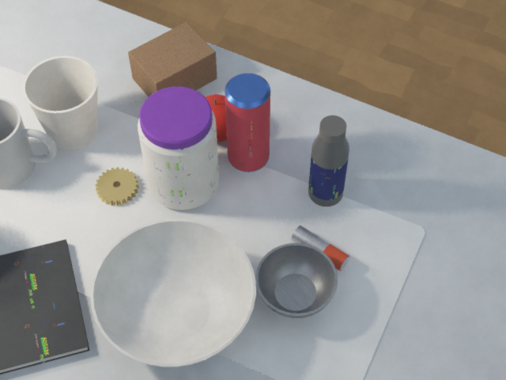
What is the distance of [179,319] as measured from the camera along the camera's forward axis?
1.026m

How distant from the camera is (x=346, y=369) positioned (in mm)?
996

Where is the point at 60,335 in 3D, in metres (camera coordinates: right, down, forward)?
(-0.214, 0.161, 1.007)

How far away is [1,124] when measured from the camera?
113.9 centimetres

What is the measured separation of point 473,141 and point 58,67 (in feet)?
4.673

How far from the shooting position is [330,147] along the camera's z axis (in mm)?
1025

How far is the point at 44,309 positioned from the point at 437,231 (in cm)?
47.1

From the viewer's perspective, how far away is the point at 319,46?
8.190ft

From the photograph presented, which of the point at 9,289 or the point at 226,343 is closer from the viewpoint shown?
the point at 226,343

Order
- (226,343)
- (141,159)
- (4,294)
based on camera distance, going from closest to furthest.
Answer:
(226,343), (4,294), (141,159)

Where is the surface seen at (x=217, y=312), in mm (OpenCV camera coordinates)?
(-40, 138, 1028)

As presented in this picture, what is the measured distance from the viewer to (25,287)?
1.041m

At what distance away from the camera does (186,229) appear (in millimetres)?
1044

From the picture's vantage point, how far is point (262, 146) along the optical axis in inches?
43.50

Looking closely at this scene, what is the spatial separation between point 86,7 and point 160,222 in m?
0.427

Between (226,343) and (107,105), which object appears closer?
(226,343)

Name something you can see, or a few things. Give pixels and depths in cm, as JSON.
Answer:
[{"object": "mug", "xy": [18, 147], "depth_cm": 109.0}, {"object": "bowl", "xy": [173, 292], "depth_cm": 104.5}]

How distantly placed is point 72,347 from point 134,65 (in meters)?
0.390
